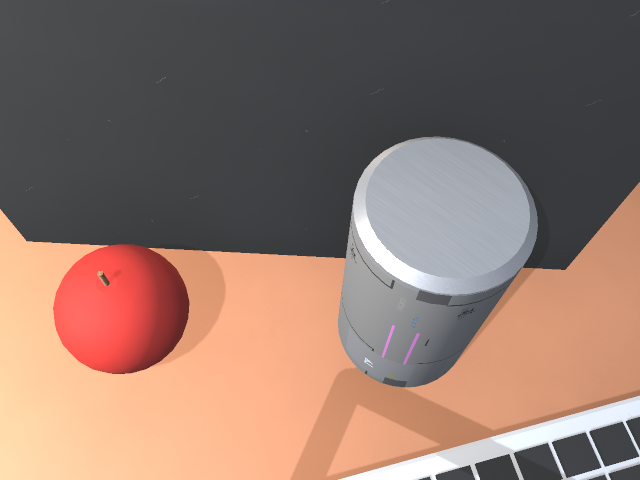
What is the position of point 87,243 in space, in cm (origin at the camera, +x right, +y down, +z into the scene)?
(-12.9, 0.2, 34.3)

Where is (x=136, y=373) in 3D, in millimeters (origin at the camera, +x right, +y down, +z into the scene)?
(-92, 67, 310)

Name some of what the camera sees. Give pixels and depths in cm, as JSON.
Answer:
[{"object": "can", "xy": [429, 256], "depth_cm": 20.8}]

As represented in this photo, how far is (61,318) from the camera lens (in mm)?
273

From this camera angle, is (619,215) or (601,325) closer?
(601,325)

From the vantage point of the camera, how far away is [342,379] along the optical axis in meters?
0.311

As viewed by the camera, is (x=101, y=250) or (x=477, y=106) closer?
(x=477, y=106)

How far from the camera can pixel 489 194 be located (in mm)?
220

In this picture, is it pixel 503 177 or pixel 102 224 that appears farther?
pixel 102 224

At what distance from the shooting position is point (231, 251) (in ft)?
1.126

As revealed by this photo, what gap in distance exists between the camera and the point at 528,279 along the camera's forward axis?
0.340 meters

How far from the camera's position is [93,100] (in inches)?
9.36

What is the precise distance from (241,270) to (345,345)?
7.3 centimetres

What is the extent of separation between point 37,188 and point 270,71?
0.473ft

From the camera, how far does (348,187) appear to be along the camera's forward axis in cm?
28.2

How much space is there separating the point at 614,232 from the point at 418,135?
0.174m

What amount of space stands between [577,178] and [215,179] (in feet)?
0.523

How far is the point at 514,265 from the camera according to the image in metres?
0.209
